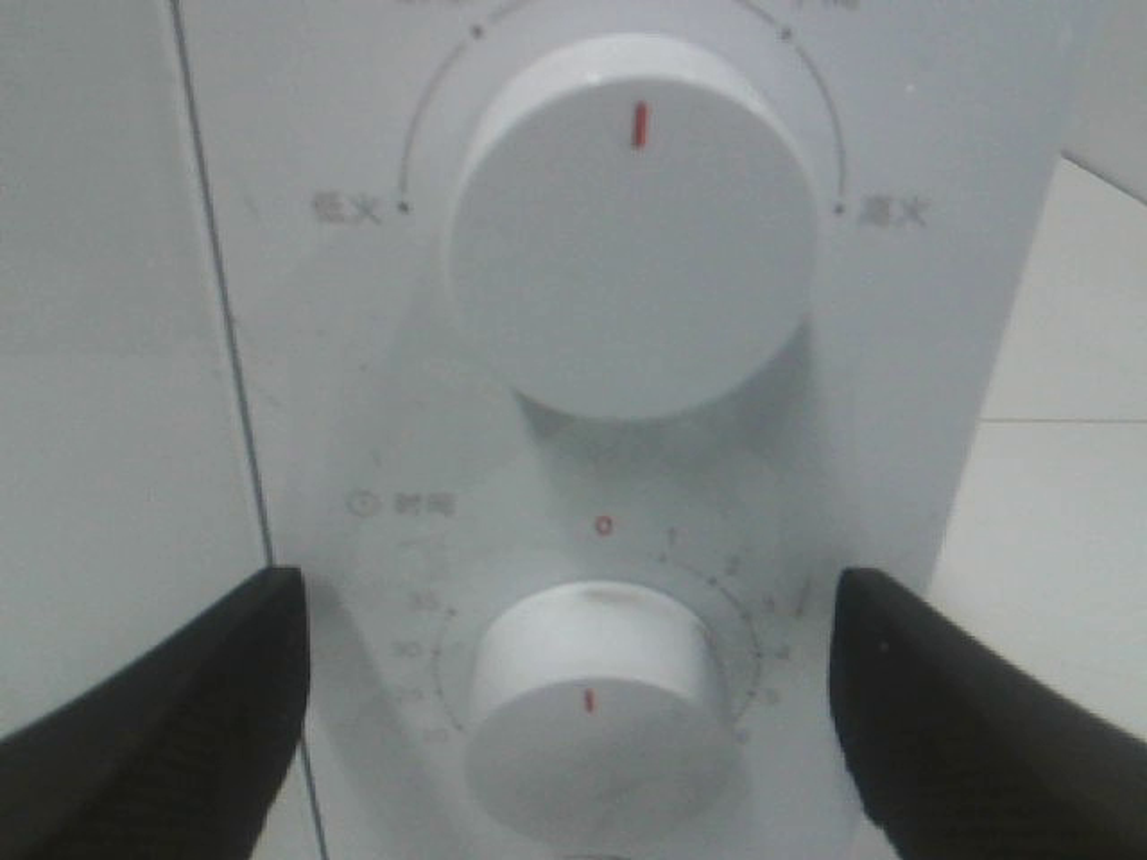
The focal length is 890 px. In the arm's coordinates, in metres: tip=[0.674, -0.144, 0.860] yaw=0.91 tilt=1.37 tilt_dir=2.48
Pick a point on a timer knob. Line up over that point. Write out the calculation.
Timer knob: at (592, 688)
Spot straight below the gripper: (575, 628)
Error right in the image ≈ 0.001 m
Error up in the image ≈ -0.008 m
Image right, in the arm's axes = (cos(yaw), sin(yaw)) = (cos(0.91), sin(0.91)) = (0.614, 0.790)
Image up, in the arm's axes = (-sin(yaw), cos(yaw)) = (-0.790, 0.614)
Move = error right * image right + error up * image up = 0.001 * (0.614, 0.790) + (-0.008) * (-0.790, 0.614) = (0.007, -0.004) m
Target = tip + move = (0.674, -0.144) + (0.007, -0.004) = (0.681, -0.148) m
Distance to move = sqrt(0.007^2 + (-0.004)^2) = 0.008 m
Already lined up (within 0.02 m)? 0.008 < 0.02, so yes
